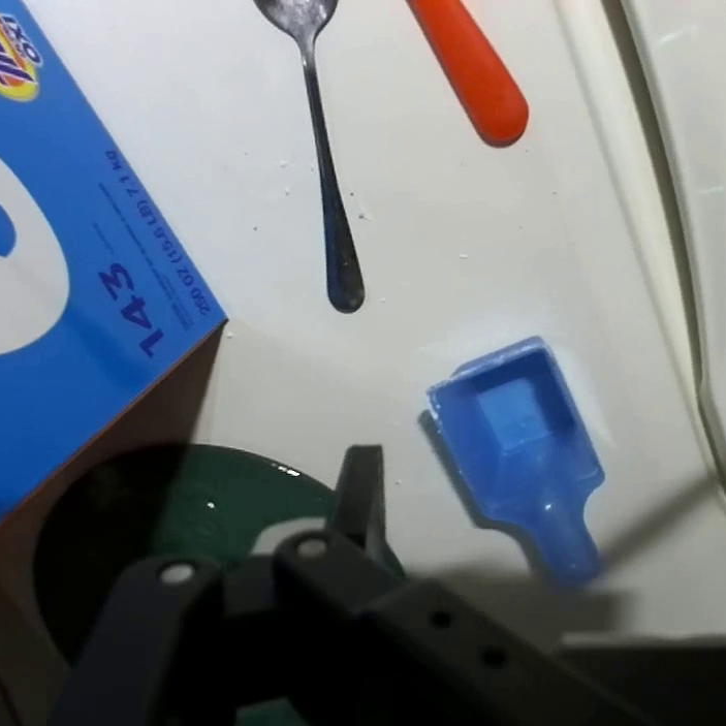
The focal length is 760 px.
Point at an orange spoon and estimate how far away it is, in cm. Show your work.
Location: (477, 73)
Endpoints: (448, 78), (495, 52)
Apparent size = √((495 - 448)² + (78 - 52)²) = 54 px
True size ≈ 2.2 cm
Depth = focal length × true size / apparent size = 760 × 2.2 / 54 = 31.0 cm
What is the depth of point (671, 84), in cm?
33.7
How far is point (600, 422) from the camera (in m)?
0.384
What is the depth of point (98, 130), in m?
0.334
